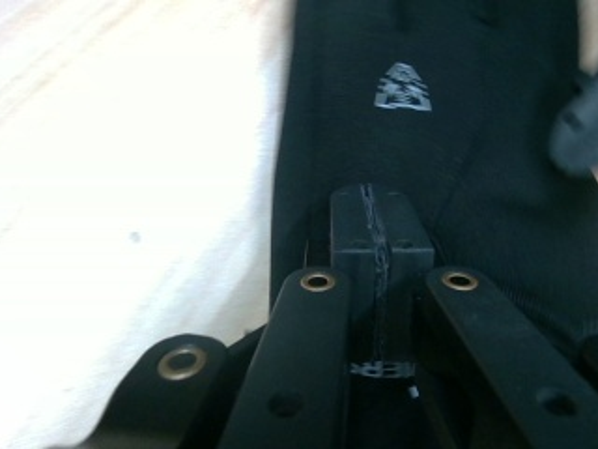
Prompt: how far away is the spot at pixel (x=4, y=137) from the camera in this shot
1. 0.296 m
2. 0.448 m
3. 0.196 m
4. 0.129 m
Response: 4

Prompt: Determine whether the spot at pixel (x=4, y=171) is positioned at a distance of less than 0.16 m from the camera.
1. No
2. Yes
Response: 2

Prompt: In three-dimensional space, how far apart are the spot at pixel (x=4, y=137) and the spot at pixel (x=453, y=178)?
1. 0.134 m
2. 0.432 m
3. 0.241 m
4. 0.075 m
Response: 1

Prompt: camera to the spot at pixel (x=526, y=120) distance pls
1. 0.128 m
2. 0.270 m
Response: 1

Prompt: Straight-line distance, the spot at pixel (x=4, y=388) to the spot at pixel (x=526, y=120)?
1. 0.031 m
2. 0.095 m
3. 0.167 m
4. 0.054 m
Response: 3

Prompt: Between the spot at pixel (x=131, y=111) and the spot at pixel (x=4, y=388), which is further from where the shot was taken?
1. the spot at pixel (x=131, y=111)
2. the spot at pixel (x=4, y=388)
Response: 1

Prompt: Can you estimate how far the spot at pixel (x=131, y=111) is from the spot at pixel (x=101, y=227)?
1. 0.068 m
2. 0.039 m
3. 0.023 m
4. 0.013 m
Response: 2

